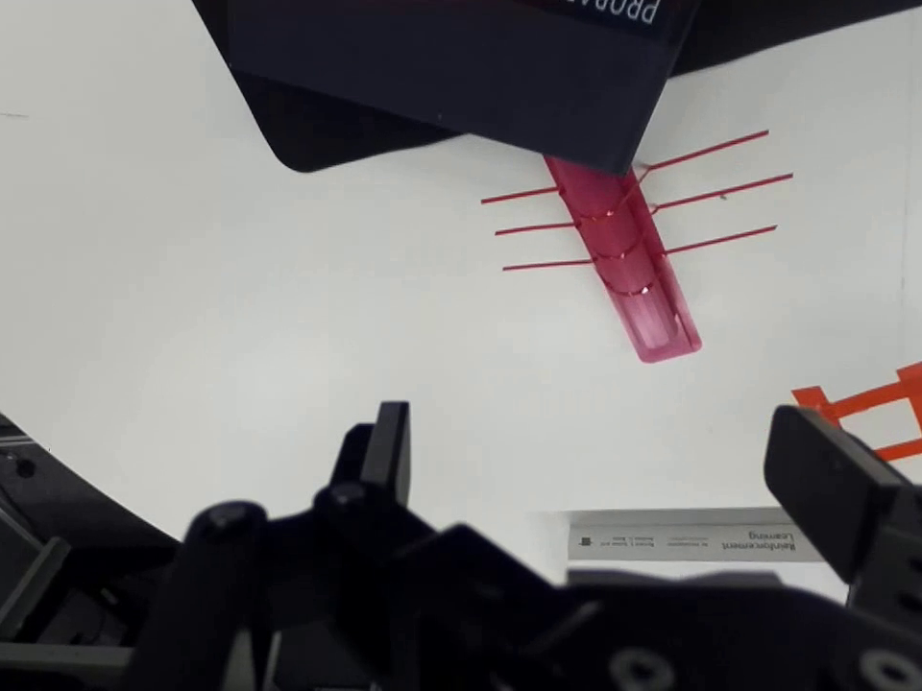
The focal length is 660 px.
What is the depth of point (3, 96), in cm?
42.5
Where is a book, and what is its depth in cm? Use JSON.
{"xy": [448, 72], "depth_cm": 31.4}
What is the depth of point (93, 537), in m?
2.418
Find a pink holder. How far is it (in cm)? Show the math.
Position in the image: (619, 259)
Endpoints: (593, 264), (660, 239)
Apparent span = √((660 − 593)² + (264 − 239)²) = 72 px
Real span ≈ 4.4 cm
Distance = focal length × real span / apparent span = 660 × 4.4 / 72 = 40.3 cm
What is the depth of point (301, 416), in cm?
59.5
